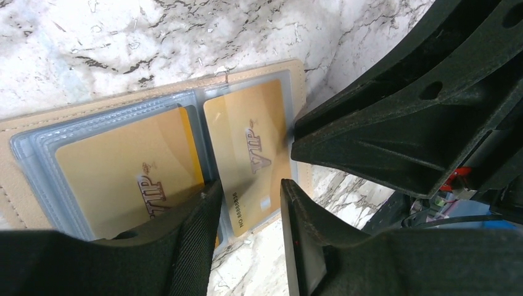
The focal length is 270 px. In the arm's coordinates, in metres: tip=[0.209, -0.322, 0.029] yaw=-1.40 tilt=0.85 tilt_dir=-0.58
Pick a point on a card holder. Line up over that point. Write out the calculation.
Card holder: at (35, 135)
Going straight down, the gripper lands at: (240, 178)
Error right in the picture ≈ -0.087 m
Error up in the picture ≈ 0.037 m
Picture right, in the arm's axes = (cos(yaw), sin(yaw)) = (cos(-1.40), sin(-1.40)) = (0.170, -0.985)
Picture up, in the arm's axes = (-sin(yaw), cos(yaw)) = (0.985, 0.170)
Move = error right × picture right + error up × picture up = -0.087 × (0.170, -0.985) + 0.037 × (0.985, 0.170) = (0.022, 0.092) m
New position = tip + move = (0.209, -0.322) + (0.022, 0.092) = (0.231, -0.230) m
Distance to move = √(0.022² + 0.092²) = 0.095 m
Lined up to begin with (within 0.02 m)? 0.095 ≥ 0.02, so no
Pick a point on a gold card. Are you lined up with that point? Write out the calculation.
Gold card: at (131, 169)
Going straight down, the gripper lands at: (240, 178)
Error right in the picture ≈ -0.058 m
Error up in the picture ≈ 0.019 m
Picture right, in the arm's axes = (cos(yaw), sin(yaw)) = (cos(-1.40), sin(-1.40)) = (0.170, -0.985)
Picture up, in the arm's axes = (-sin(yaw), cos(yaw)) = (0.985, 0.170)
Move = error right × picture right + error up × picture up = -0.058 × (0.170, -0.985) + 0.019 × (0.985, 0.170) = (0.009, 0.060) m
New position = tip + move = (0.209, -0.322) + (0.009, 0.060) = (0.218, -0.262) m
Distance to move = √(0.009² + 0.060²) = 0.061 m
Lined up (within 0.02 m)? 0.061 ≥ 0.02, so no
